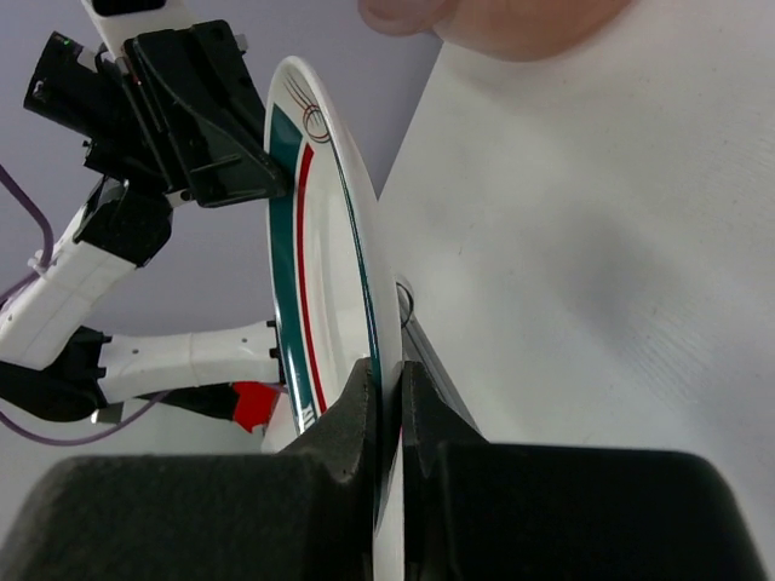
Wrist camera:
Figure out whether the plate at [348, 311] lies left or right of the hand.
left
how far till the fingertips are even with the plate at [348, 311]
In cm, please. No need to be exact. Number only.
5
